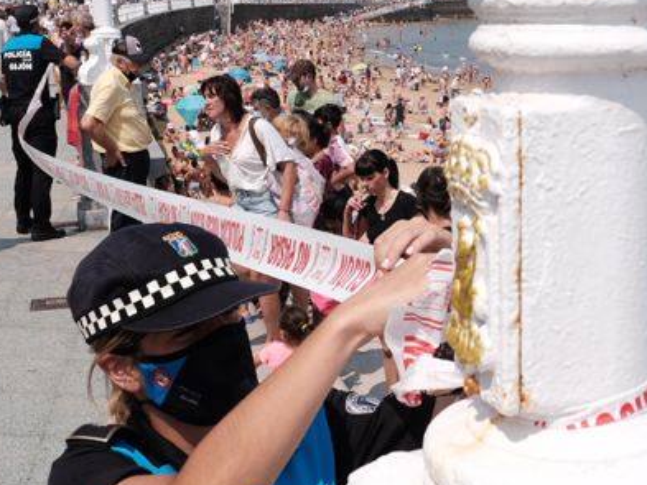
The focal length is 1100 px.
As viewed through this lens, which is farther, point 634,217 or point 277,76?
point 277,76

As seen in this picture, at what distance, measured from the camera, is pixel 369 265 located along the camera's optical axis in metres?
2.91

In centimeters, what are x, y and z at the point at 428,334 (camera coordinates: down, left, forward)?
(14, -16, 164)

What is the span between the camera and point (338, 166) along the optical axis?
8132 mm

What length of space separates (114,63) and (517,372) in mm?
8582

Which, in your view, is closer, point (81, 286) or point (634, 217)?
point (634, 217)

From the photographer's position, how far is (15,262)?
32.7 ft

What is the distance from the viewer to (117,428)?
2.00 m

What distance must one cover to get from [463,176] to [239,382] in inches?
32.1

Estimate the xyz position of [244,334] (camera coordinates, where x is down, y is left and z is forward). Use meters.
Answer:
(0.17, 0.14, 2.09)

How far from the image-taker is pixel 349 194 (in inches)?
314

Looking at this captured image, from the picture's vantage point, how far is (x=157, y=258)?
1.96 metres

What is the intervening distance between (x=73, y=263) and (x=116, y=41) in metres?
2.16

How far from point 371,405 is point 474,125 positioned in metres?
1.38

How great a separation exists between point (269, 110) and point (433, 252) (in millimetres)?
6771

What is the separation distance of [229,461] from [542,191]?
58 centimetres

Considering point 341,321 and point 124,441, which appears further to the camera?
point 124,441

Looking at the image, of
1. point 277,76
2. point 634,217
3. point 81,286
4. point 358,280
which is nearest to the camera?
point 634,217

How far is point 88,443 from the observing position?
1963 mm

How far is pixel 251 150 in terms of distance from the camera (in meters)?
7.16

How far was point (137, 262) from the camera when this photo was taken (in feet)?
6.43

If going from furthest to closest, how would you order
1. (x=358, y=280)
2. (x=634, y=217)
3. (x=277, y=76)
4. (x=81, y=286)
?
1. (x=277, y=76)
2. (x=358, y=280)
3. (x=81, y=286)
4. (x=634, y=217)

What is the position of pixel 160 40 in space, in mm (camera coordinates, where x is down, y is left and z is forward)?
(-9271, 7299, 52195)
